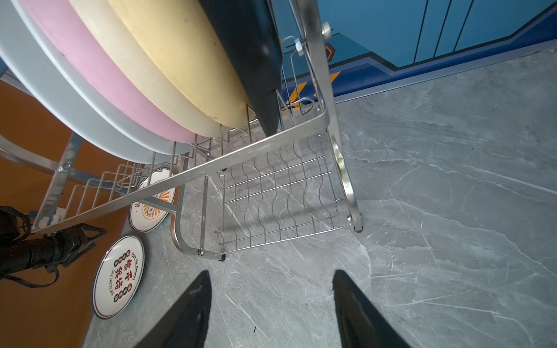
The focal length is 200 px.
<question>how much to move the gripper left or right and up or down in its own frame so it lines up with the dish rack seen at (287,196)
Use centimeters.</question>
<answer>right by 4.1 cm, down by 17.5 cm</answer>
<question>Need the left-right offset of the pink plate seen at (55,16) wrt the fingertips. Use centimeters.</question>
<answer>left by 9.7 cm</answer>
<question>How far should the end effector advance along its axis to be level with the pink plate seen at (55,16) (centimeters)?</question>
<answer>4.8 cm</answer>
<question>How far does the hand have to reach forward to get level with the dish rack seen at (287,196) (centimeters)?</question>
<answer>32.2 cm</answer>
